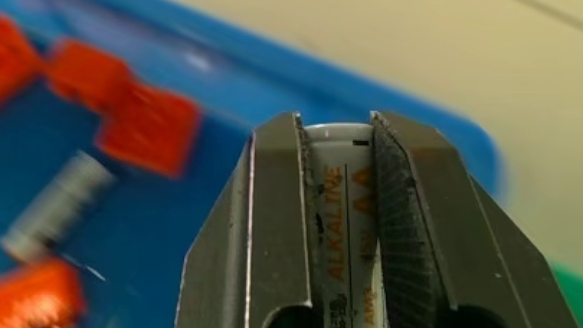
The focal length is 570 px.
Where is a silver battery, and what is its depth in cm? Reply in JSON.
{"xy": [48, 220], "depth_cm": 21.5}
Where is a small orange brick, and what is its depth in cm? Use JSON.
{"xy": [38, 297], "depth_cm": 20.1}
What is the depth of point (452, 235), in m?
0.064
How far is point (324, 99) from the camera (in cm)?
18.8
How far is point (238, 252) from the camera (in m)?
0.064
